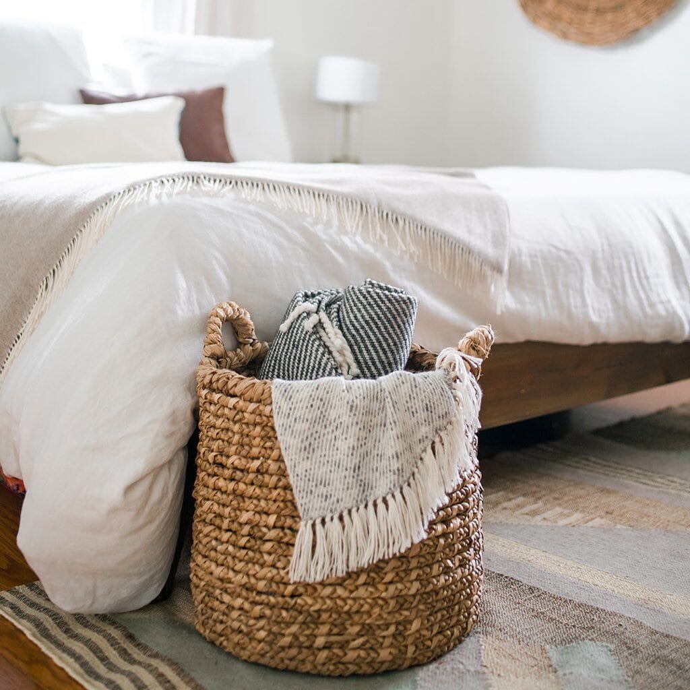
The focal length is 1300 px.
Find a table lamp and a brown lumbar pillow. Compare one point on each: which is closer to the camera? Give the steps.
Table lamp: at (346, 91), depth ≈ 490.0 cm
Brown lumbar pillow: at (192, 120), depth ≈ 382.4 cm
Depths: 382.4 < 490.0
Closer to the camera: brown lumbar pillow
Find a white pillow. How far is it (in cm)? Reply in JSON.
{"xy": [98, 132], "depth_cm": 358.3}
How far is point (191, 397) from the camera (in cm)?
229.7
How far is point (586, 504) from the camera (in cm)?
289.8
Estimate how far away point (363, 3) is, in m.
5.36
